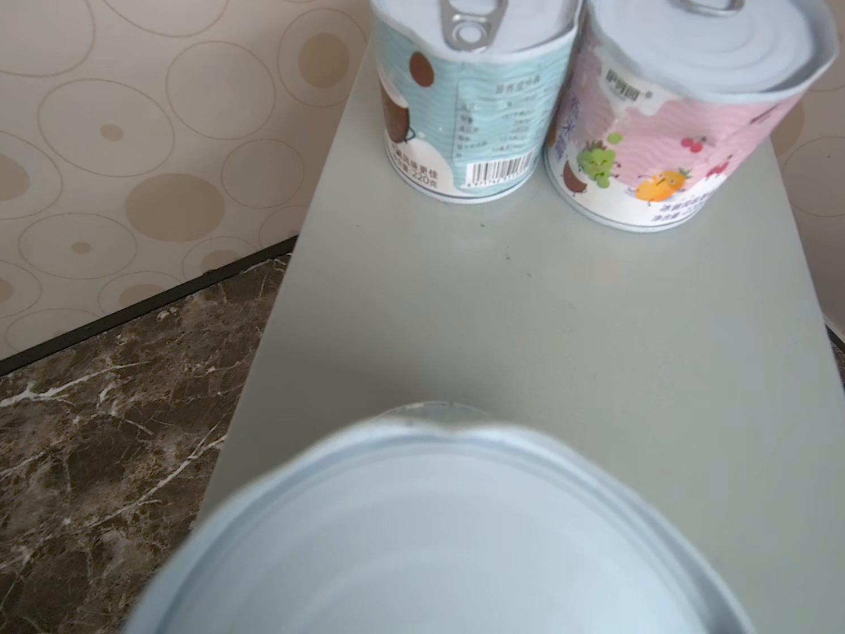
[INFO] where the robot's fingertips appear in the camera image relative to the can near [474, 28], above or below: Below
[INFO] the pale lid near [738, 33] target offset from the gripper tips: Right: 9.9cm / up: 10.3cm / forward: 8.0cm
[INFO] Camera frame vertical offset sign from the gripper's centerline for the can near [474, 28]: Up
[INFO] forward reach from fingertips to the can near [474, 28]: 8.0cm
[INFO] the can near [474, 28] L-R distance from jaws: Right: 1.5cm
